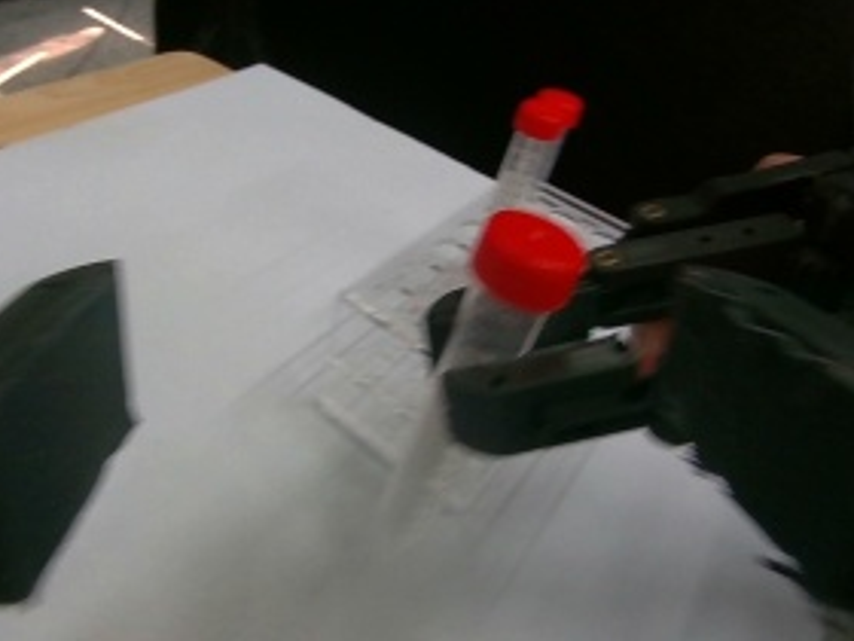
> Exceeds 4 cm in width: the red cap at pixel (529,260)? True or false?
False.
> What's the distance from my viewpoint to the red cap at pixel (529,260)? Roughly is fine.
About 12 cm.
